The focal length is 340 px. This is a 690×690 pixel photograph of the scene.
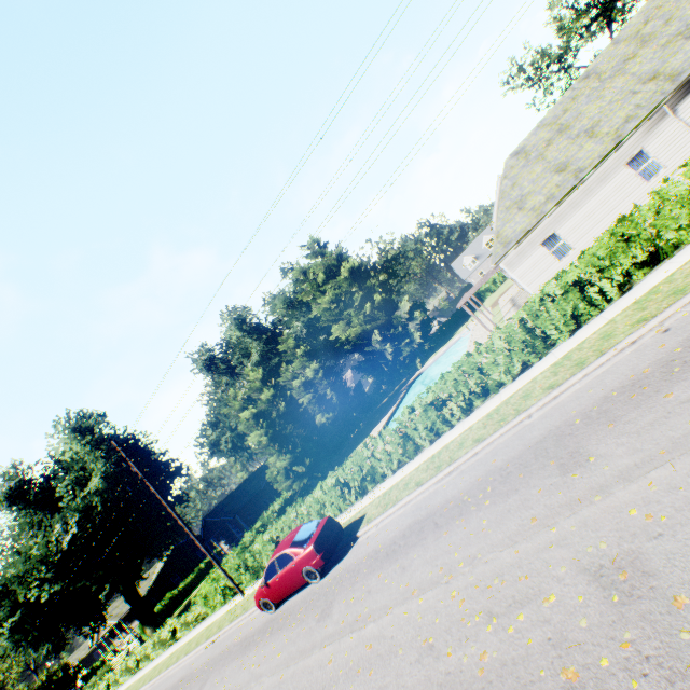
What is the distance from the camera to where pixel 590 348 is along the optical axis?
9.68 m

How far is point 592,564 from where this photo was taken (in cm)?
462

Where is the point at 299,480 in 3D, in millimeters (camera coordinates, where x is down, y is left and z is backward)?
(12329, 4175, -31438)

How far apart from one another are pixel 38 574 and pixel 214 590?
2061cm

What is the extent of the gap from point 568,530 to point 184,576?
207ft

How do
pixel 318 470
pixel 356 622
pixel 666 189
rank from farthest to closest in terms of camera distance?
1. pixel 318 470
2. pixel 666 189
3. pixel 356 622

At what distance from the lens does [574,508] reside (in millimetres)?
5645

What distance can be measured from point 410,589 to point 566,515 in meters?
3.81

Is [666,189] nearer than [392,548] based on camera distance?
No

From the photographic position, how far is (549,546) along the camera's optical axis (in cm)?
543

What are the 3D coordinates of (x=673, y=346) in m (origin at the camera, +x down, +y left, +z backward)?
(0.03, -6.66, -7.00)

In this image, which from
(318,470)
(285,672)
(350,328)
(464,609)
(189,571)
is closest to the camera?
(464,609)

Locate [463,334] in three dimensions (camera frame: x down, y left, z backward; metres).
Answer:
(-1.16, -13.41, -39.19)

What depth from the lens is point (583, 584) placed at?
4.49 metres

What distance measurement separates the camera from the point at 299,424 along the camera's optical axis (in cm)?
3656

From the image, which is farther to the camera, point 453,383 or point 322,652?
point 453,383

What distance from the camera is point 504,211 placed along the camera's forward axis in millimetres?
21344

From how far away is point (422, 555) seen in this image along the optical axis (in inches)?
322

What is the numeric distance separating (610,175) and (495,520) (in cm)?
1921

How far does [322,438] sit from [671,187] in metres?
32.9

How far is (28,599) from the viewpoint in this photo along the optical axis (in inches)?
1227

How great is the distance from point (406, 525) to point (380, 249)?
4477 centimetres
